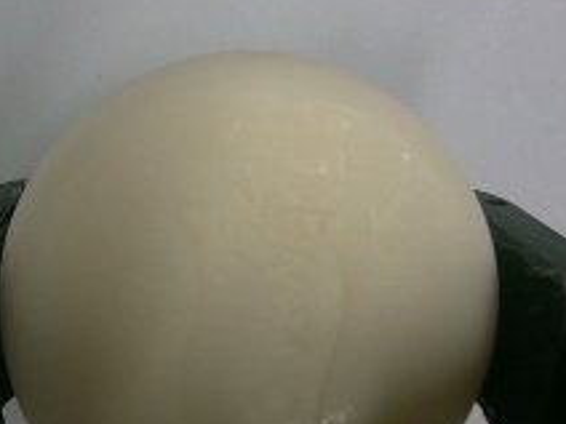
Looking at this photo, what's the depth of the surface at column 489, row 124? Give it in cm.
about 14.1 centimeters
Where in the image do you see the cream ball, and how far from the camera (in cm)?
column 249, row 297, 6.9 centimeters
